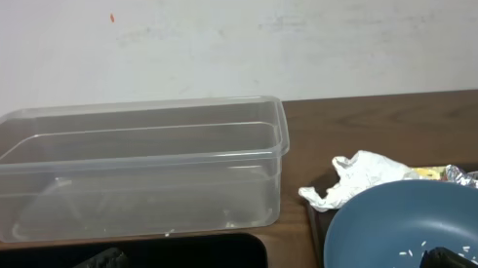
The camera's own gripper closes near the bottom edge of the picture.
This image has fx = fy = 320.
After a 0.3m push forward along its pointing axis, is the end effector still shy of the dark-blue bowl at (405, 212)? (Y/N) N
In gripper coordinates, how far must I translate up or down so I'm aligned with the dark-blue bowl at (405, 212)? Down: 0.117m
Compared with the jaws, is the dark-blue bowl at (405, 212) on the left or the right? Right
